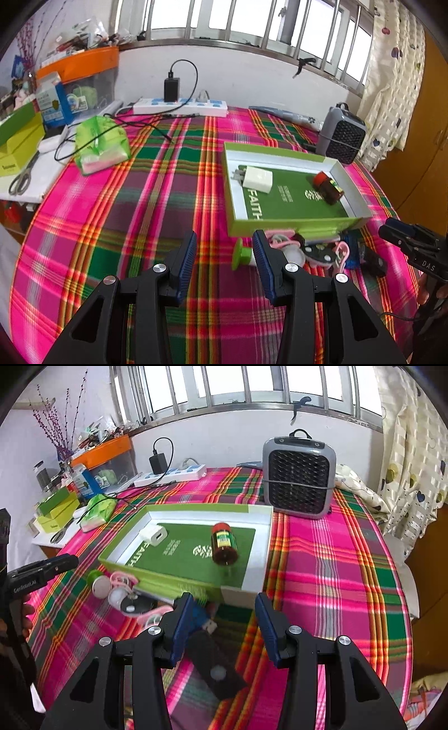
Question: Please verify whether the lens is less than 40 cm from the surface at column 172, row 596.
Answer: Yes.

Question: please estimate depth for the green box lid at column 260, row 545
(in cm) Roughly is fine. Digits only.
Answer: 23

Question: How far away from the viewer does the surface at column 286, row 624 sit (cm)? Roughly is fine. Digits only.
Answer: 8

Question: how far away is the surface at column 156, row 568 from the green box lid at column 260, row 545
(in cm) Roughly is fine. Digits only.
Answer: 15

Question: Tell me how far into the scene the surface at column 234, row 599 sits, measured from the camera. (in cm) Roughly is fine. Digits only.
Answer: 17

